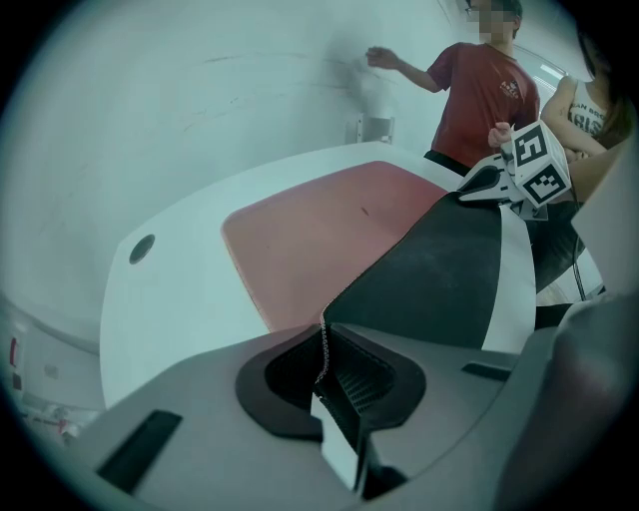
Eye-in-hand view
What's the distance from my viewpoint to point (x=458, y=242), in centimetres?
15.5cm

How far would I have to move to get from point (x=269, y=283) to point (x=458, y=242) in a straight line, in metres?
0.234m

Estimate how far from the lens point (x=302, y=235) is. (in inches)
7.0in

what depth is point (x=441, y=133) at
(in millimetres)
445mm

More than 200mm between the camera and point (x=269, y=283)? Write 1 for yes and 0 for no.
0

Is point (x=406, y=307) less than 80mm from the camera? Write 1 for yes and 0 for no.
0

